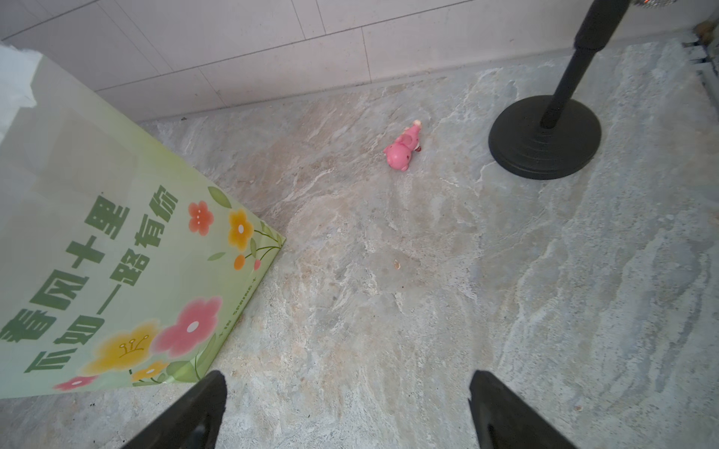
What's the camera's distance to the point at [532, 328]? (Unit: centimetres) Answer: About 24.9 centimetres
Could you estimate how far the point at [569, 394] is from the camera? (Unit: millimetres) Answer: About 224 millimetres
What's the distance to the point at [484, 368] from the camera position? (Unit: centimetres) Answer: About 24.8 centimetres
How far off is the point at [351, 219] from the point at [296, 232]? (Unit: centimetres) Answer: About 8.4 centimetres
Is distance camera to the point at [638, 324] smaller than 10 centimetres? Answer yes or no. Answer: No
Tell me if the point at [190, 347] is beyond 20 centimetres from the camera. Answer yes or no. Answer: Yes
